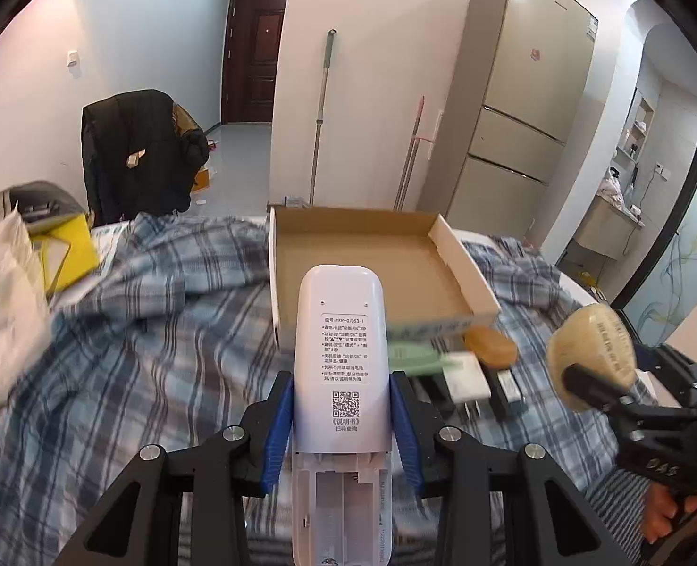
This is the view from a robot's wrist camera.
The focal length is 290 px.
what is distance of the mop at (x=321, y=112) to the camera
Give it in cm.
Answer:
137
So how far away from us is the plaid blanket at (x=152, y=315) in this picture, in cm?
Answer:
24
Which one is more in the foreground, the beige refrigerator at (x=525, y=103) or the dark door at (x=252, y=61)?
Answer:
beige refrigerator
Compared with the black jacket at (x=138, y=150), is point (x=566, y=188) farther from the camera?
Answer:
yes
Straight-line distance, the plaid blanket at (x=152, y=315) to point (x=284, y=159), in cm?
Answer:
154
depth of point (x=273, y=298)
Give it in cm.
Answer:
24
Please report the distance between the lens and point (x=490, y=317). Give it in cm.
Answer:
29
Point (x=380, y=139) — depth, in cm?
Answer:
152
